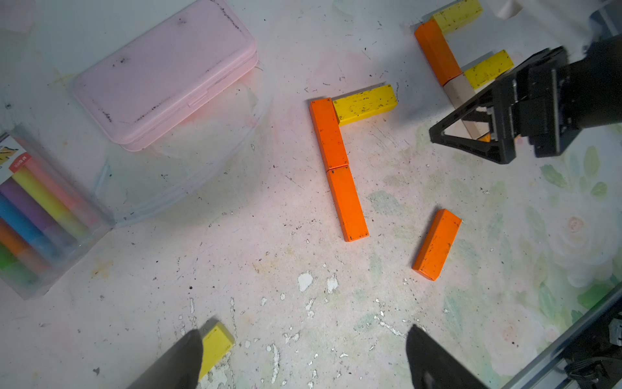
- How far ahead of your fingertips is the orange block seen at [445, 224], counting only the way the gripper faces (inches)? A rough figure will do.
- Roughly 7 in ahead of the tips.
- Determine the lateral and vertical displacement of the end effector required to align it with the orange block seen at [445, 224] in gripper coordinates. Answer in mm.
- It's 191 mm to the right and 63 mm down in the gripper's frame.
